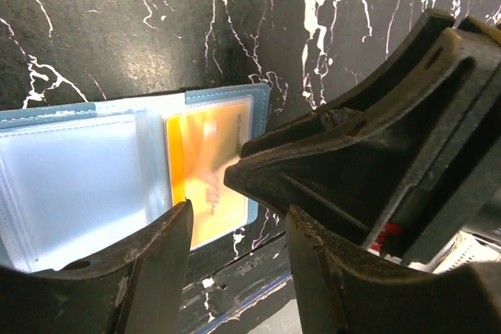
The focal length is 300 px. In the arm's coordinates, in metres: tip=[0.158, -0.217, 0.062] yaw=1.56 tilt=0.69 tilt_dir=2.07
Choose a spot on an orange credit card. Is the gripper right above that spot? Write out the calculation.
Orange credit card: at (209, 131)
Going straight down, the gripper lands at: (194, 166)
Gap right in the picture ≈ 0.012 m
Gap up in the picture ≈ 0.020 m
Picture right, in the arm's axes = (cos(yaw), sin(yaw)) = (cos(1.56), sin(1.56)) = (0.011, 1.000)
Picture up, in the arm's axes = (-sin(yaw), cos(yaw)) = (-1.000, 0.011)
Move = gap right × picture right + gap up × picture up = 0.012 × (0.011, 1.000) + 0.020 × (-1.000, 0.011) = (-0.020, 0.012) m
Target = tip + move = (0.158, -0.217) + (-0.020, 0.012) = (0.138, -0.205) m
Length of the move = √((-0.020)² + 0.012²) = 0.023 m
Lined up (within 0.02 m)? 0.023 ≥ 0.02, so no
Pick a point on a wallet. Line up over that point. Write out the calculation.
Wallet: at (72, 172)
Going straight down, the gripper lands at: (194, 166)
Gap right in the picture ≈ -0.062 m
Gap up in the picture ≈ 0.017 m
Picture right, in the arm's axes = (cos(yaw), sin(yaw)) = (cos(1.56), sin(1.56)) = (0.011, 1.000)
Picture up, in the arm's axes = (-sin(yaw), cos(yaw)) = (-1.000, 0.011)
Move = gap right × picture right + gap up × picture up = -0.062 × (0.011, 1.000) + 0.017 × (-1.000, 0.011) = (-0.018, -0.062) m
Target = tip + move = (0.158, -0.217) + (-0.018, -0.062) = (0.140, -0.279) m
Length of the move = √((-0.018)² + (-0.062)²) = 0.065 m
Lined up already (within 0.02 m)? 0.065 ≥ 0.02, so no
